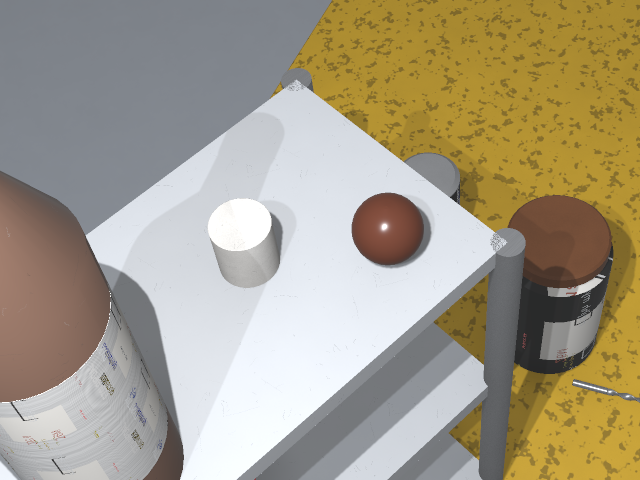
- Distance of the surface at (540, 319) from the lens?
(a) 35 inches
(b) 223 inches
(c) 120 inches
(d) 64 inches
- a
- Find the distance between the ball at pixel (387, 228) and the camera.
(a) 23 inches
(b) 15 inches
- a
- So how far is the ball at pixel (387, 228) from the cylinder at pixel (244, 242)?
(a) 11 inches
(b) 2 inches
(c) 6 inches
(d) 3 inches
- d
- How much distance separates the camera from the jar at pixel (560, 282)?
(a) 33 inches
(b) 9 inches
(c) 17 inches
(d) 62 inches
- a
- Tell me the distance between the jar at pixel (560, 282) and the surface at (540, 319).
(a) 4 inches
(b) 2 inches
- b
